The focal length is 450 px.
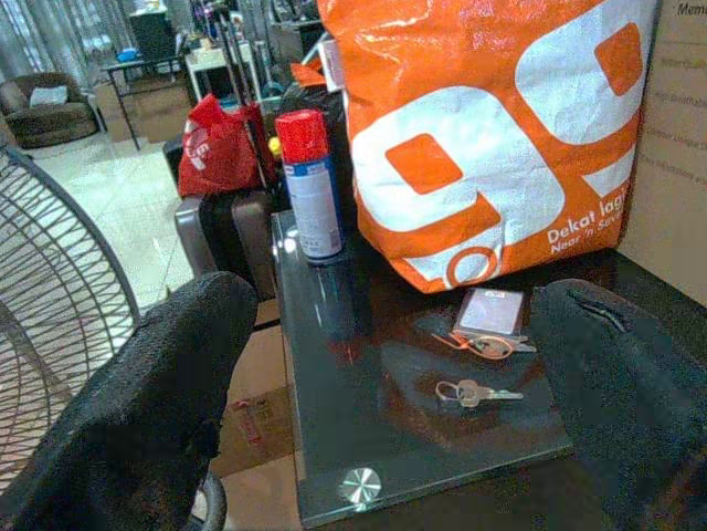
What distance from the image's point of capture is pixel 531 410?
14.02 inches

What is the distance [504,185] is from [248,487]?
85.3 cm

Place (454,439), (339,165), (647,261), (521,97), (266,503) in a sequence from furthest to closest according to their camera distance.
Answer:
(266,503) > (339,165) > (647,261) > (521,97) > (454,439)

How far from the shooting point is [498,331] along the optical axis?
43.0 centimetres

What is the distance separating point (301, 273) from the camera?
22.97 inches

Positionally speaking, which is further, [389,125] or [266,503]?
[266,503]

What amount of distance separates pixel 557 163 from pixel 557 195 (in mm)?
34

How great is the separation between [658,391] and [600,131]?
43.2cm

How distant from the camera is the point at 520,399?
0.366m

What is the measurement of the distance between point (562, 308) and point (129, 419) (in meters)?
0.078

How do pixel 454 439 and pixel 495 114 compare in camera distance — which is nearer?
pixel 454 439

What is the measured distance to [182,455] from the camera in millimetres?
69

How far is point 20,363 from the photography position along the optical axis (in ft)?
1.201

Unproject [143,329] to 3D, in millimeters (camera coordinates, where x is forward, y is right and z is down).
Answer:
(74, -35, 10)

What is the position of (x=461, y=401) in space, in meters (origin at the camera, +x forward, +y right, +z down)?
(0.374, 0.086, 0.111)

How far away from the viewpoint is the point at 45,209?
32.1 centimetres

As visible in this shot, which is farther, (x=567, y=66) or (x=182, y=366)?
(x=567, y=66)

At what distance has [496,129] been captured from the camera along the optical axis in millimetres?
414

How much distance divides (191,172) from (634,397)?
112.9 cm

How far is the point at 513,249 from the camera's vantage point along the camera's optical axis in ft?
1.559

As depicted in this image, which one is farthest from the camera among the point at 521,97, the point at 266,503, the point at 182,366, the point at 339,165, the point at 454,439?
the point at 266,503

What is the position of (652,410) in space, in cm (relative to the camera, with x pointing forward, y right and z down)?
(6.4, 4.2, 2.0)

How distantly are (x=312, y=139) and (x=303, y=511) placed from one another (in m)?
0.381
